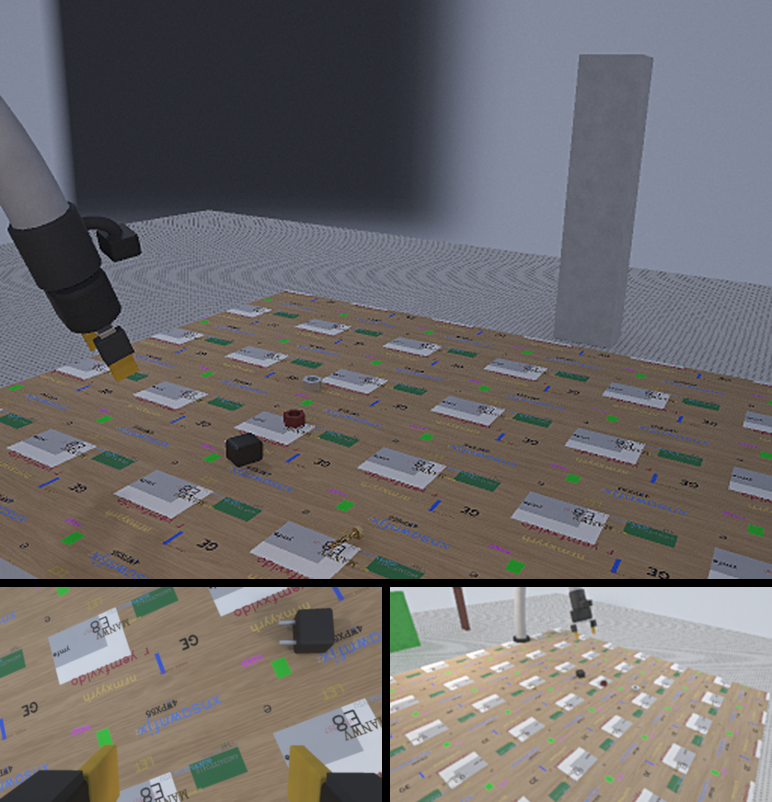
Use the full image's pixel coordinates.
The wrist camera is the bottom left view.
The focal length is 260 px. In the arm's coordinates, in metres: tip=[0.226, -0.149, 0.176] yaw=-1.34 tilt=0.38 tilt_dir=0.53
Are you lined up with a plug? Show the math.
Plug: pixel (311, 631)
Spot straight below the gripper: (217, 757)
Offset right in the picture: about 0.083 m
Offset up in the picture: about 0.107 m
Picture right, in the arm's axes = (cos(yaw), sin(yaw)) = (cos(-1.34), sin(-1.34)) = (0.229, -0.973)
Picture up, in the arm's axes = (-sin(yaw), cos(yaw)) = (0.973, 0.229)
Move = offset right * picture right + offset up * picture up = 0.083 * (0.229, -0.973) + 0.107 * (0.973, 0.229) = (0.123, -0.056) m
Target = tip + move = (0.226, -0.149) + (0.123, -0.056) = (0.349, -0.205) m
Distance to move = sqrt(0.123^2 + (-0.056)^2) = 0.135 m
Lined up (within 0.02 m)? 0.135 >= 0.02, so no
